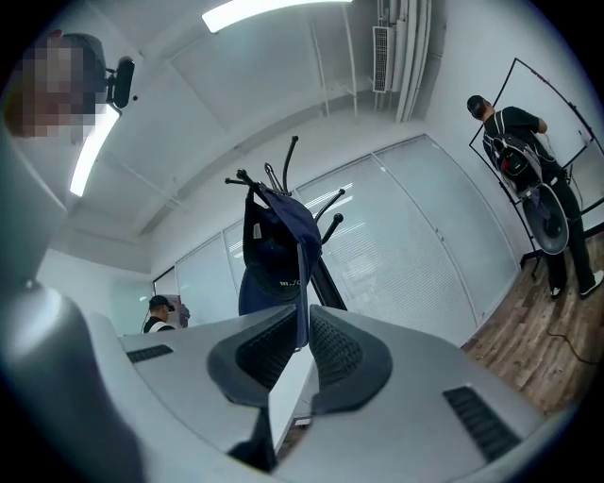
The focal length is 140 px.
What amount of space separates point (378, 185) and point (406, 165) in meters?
0.468

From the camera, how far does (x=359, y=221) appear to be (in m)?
1.274

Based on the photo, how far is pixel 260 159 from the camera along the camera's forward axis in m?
1.708

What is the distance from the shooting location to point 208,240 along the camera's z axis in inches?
61.16

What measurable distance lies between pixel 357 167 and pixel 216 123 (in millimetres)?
1740

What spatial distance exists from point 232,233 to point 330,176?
123.4cm

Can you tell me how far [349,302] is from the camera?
113.5cm

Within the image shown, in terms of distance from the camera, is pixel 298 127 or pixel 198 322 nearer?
pixel 198 322

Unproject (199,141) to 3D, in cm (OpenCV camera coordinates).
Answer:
(-130.4, -124.3, 134.6)

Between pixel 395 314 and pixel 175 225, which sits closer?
pixel 395 314

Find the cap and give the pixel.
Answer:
(275, 254)

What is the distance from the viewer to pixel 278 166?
160.8 centimetres

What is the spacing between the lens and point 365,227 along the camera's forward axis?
1.247 m

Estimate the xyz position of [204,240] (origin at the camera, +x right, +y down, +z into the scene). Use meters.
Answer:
(-1.231, 0.005, 1.570)

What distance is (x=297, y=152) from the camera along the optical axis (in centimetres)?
160.8

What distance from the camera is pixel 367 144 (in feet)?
4.689

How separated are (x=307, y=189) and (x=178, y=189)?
1.947 m

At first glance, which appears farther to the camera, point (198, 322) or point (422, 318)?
point (198, 322)
